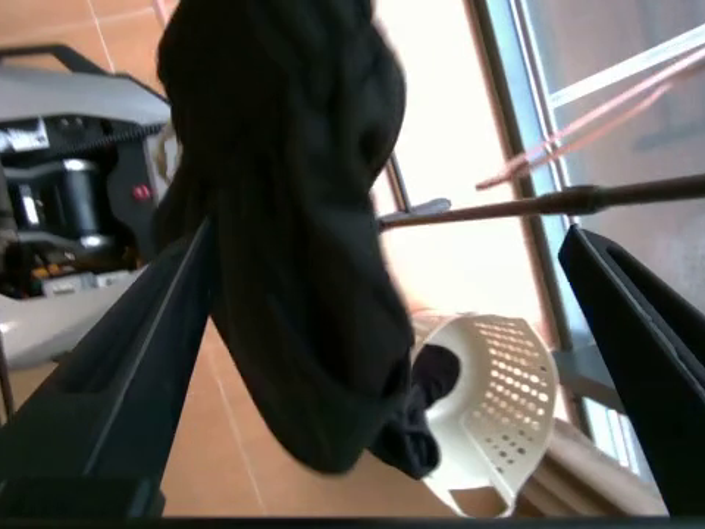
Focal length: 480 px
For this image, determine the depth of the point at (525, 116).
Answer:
1.28 metres
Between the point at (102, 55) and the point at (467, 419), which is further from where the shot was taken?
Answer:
the point at (467, 419)
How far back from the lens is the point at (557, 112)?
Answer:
1.27 metres
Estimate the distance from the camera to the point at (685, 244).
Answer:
1.02 metres
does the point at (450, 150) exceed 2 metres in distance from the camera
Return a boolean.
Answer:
false
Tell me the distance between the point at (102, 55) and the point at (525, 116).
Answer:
1.08 metres
